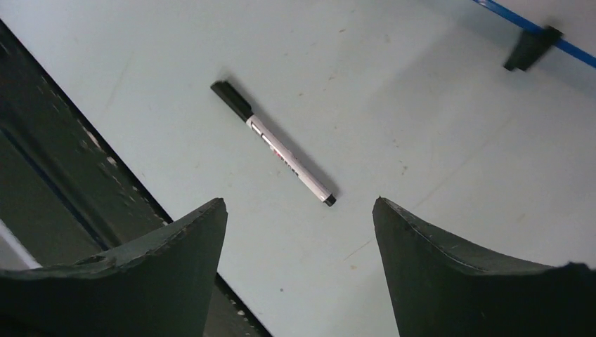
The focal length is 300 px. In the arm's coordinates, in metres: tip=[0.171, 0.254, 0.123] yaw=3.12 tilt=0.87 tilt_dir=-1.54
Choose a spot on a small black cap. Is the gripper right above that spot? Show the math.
Small black cap: at (222, 87)
Spot straight below the gripper: (308, 187)
Offset right in the picture ≈ -0.072 m
Offset up in the picture ≈ 0.084 m
Picture right, in the arm's axes = (cos(yaw), sin(yaw)) = (cos(3.12), sin(3.12)) = (-1.000, 0.022)
Picture up, in the arm's axes = (-sin(yaw), cos(yaw)) = (-0.022, -1.000)
Move = offset right · picture right + offset up · picture up = -0.072 · (-1.000, 0.022) + 0.084 · (-0.022, -1.000) = (0.070, -0.086) m
Target = tip + move = (0.171, 0.254) + (0.070, -0.086) = (0.241, 0.168) m
Distance to move = √(0.070² + (-0.086)²) = 0.111 m
Lined up (within 0.02 m)? 0.111 ≥ 0.02, so no
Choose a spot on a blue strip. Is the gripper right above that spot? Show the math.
Blue strip: at (528, 26)
Spot straight below the gripper: (308, 187)
Offset right in the picture ≈ 0.164 m
Offset up in the picture ≈ 0.121 m
Picture right, in the arm's axes = (cos(yaw), sin(yaw)) = (cos(3.12), sin(3.12)) = (-1.000, 0.022)
Picture up, in the arm's axes = (-sin(yaw), cos(yaw)) = (-0.022, -1.000)
Move = offset right · picture right + offset up · picture up = 0.164 · (-1.000, 0.022) + 0.121 · (-0.022, -1.000) = (-0.167, -0.117) m
Target = tip + move = (0.171, 0.254) + (-0.167, -0.117) = (0.004, 0.137) m
Distance to move = √((-0.167)² + (-0.117)²) = 0.204 m
Lined up (within 0.02 m)? 0.204 ≥ 0.02, so no
